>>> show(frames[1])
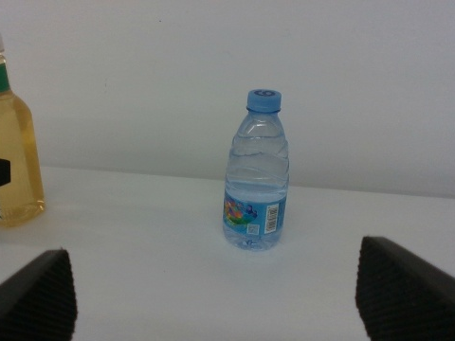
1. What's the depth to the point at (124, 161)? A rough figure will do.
681 mm
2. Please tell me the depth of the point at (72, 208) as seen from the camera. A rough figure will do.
518 mm
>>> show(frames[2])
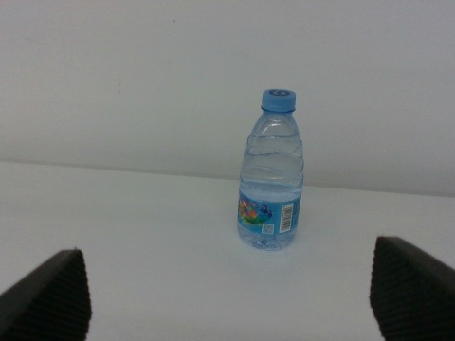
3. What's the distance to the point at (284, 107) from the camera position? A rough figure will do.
438 mm
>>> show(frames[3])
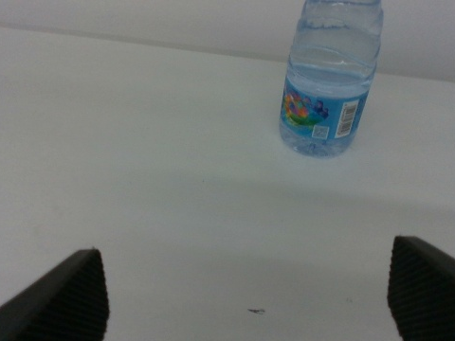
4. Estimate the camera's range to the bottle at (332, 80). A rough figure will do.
336 mm
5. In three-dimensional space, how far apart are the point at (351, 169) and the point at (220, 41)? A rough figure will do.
287 mm
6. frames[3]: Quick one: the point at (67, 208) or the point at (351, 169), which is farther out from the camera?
the point at (351, 169)
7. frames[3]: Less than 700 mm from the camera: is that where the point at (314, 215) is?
yes
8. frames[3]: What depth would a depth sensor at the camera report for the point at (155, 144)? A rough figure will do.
381 mm
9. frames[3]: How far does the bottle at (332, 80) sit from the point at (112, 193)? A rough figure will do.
192 mm
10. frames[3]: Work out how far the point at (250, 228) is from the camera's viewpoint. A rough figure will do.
313 mm
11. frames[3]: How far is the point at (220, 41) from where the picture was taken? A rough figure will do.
572 mm
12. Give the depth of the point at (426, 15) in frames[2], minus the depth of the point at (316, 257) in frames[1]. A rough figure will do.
97 mm
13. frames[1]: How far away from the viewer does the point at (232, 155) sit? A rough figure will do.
451 mm
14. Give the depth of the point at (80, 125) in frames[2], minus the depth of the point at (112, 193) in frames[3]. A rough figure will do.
336 mm
